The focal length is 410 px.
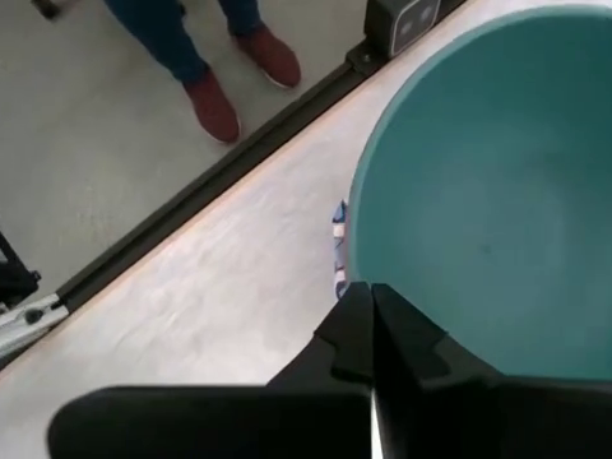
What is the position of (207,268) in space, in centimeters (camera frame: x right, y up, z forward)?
(-7.1, -2.8, 30.1)

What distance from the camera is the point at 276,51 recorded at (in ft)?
3.85

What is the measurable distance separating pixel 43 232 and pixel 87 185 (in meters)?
0.18

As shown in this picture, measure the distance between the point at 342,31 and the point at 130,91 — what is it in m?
0.68

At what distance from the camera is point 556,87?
154 mm

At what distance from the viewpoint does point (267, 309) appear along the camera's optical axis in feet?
0.96

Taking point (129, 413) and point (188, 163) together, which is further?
point (188, 163)

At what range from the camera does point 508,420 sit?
1.43 inches

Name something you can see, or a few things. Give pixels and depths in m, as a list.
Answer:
- green bowl (524, 191): 0.177 m

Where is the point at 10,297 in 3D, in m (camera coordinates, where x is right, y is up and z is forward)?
(-0.325, -0.075, 0.464)

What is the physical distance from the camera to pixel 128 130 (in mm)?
1258

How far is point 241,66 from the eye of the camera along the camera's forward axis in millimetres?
1265

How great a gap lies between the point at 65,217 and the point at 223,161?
109.8 centimetres

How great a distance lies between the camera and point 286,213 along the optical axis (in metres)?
0.30

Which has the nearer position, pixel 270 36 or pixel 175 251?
pixel 175 251

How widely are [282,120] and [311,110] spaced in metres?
0.02

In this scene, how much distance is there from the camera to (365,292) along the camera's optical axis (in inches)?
3.82
